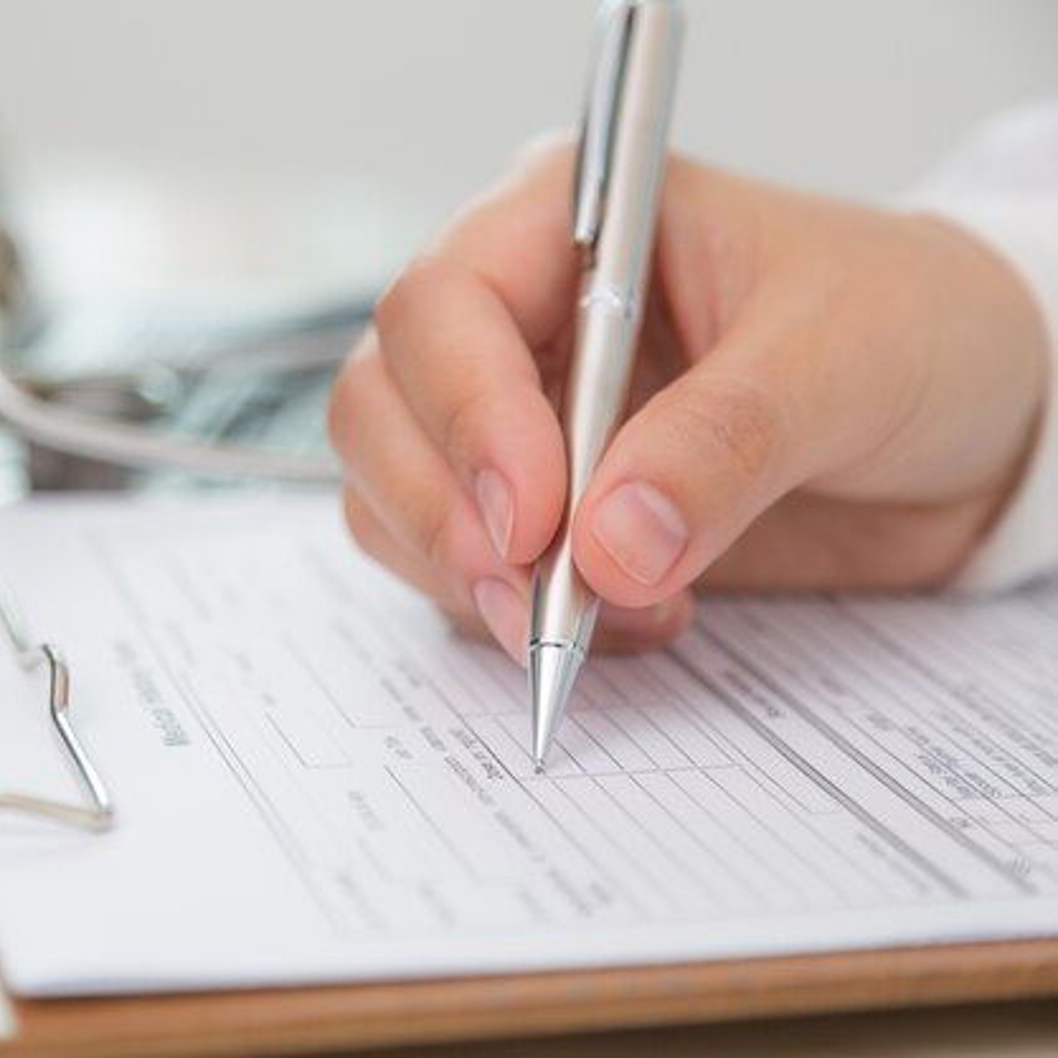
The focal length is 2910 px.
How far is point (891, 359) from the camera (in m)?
0.436
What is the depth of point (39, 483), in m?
0.528
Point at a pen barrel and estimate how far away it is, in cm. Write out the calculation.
Position in the image: (584, 452)
Edges: (554, 640), (592, 275)
Size in pixels = √((592 - 554)² + (640 - 275)²) = 367 px
Real size ≈ 5.2 cm
Distance = focal length · real size / size in pixels = 2910 · 5.2 / 367 = 41.2 cm
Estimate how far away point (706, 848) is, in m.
0.364
